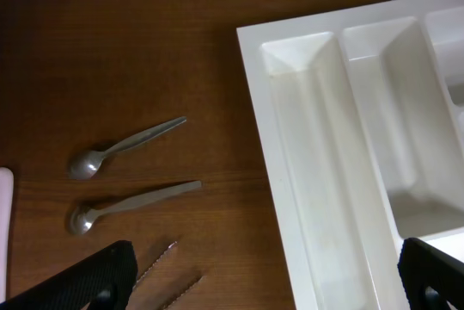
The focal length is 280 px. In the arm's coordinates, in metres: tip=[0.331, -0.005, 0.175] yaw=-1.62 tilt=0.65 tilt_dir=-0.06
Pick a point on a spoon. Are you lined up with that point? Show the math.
Spoon: at (86, 163)
Where the gripper would land if lowered vertically: (267, 226)
Error right in the picture ≈ -0.180 m
Error up in the picture ≈ 0.060 m
Picture right, in the arm's axes = (cos(yaw), sin(yaw)) = (cos(-1.62), sin(-1.62)) = (-0.049, -0.999)
Picture up, in the arm's axes = (-sin(yaw), cos(yaw)) = (0.999, -0.049)
Move = error right × picture right + error up × picture up = -0.180 × (-0.049, -0.999) + 0.060 × (0.999, -0.049) = (0.069, 0.177) m
New position = tip + move = (0.331, -0.005) + (0.069, 0.177) = (0.400, 0.172) m
Length of the move = √(0.069² + 0.177²) = 0.190 m
Lined up (within 0.02 m)? 0.190 ≥ 0.02, so no
